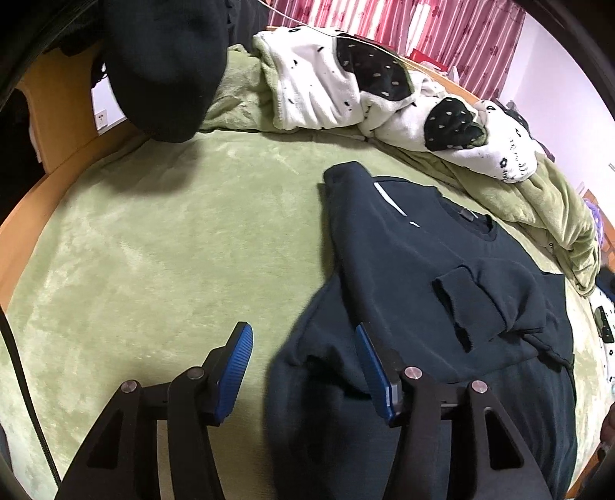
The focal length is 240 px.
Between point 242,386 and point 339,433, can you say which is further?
point 242,386

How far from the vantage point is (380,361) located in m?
0.086

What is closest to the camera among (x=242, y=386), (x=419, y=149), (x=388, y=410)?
(x=388, y=410)

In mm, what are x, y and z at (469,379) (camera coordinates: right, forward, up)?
(160, 169, -107)

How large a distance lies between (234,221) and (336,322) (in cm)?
14.9

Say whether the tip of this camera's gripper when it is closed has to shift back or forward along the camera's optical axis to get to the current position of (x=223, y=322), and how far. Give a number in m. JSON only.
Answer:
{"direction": "forward", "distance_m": 0.040}

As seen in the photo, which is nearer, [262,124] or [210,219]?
[210,219]

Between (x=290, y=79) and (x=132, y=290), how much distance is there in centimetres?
38.1

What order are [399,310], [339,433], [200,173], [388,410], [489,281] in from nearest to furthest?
[388,410] < [339,433] < [399,310] < [489,281] < [200,173]

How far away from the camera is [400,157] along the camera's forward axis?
1.494 feet

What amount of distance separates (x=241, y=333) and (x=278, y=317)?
7.3 cm

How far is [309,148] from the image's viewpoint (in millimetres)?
381

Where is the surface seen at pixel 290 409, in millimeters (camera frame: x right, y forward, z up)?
(-9, 130, -89)

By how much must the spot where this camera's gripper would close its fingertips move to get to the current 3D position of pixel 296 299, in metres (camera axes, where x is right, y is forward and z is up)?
(-0.006, 0.066, 0.008)

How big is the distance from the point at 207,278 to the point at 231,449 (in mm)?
136

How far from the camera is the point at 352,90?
0.315 metres

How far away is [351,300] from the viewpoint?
0.587 ft

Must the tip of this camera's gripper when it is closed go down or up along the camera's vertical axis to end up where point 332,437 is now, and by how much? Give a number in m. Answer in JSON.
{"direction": "down", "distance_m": 0.073}

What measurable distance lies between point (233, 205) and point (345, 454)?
25.4 centimetres

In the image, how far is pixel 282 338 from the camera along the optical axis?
0.568 feet

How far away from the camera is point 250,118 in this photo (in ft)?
1.179

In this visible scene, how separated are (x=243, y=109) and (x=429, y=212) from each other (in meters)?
0.364

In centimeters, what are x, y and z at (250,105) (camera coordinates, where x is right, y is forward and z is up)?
(-9.6, 34.8, 29.2)

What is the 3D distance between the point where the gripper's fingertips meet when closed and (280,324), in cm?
5.3

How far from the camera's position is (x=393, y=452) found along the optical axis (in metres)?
0.121

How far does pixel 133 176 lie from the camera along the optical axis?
0.248m

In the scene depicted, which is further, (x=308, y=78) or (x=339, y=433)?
(x=308, y=78)
